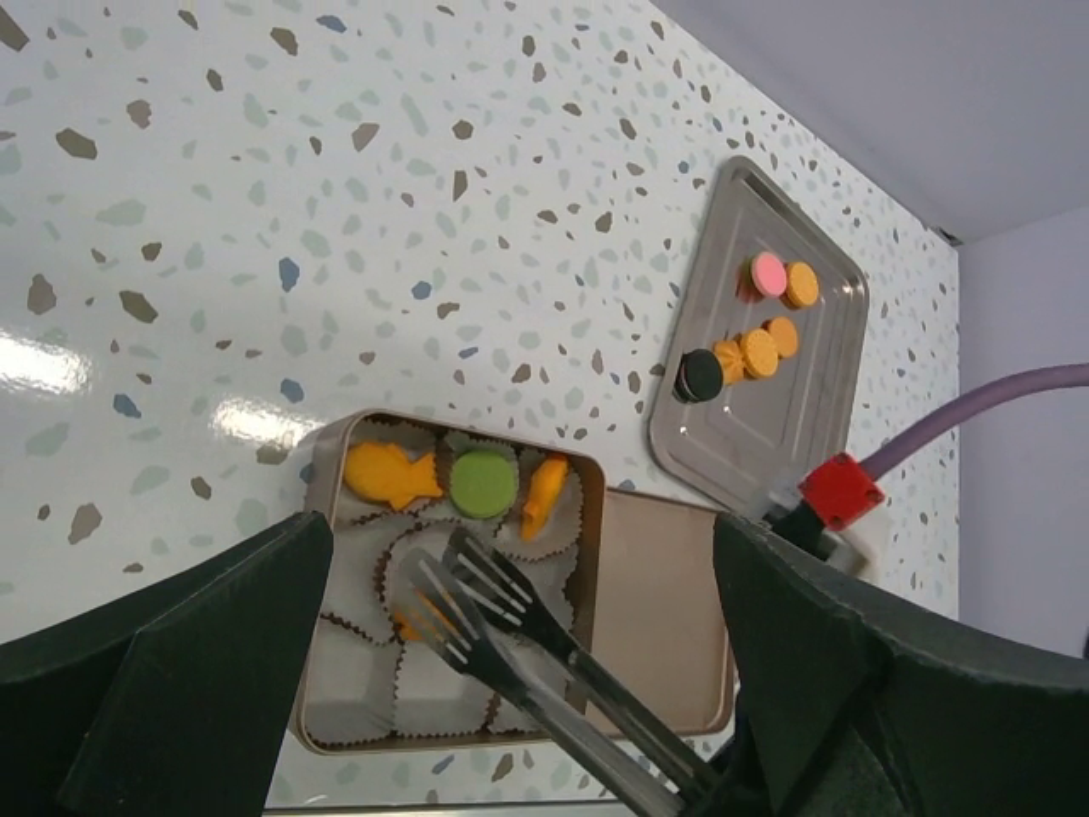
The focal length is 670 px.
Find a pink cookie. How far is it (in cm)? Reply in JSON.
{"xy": [766, 268], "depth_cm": 66.0}
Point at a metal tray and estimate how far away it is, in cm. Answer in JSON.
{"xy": [732, 443], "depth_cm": 62.0}
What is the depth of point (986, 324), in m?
0.922
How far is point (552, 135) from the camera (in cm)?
54.6
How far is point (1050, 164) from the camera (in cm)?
80.4
